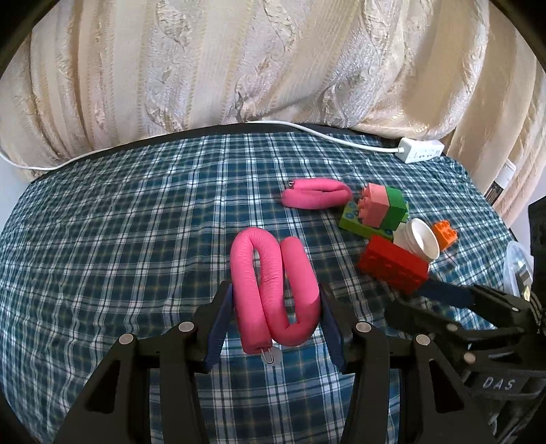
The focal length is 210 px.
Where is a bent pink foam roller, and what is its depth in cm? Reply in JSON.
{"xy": [260, 310], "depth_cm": 10.1}
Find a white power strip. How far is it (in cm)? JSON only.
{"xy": [416, 150], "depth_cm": 31.5}
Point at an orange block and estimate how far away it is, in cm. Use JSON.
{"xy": [442, 230], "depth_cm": 19.9}
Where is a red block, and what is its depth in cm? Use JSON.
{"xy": [391, 264], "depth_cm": 15.5}
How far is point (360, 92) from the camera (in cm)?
27.1
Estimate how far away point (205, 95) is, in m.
0.302
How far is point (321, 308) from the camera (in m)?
0.102
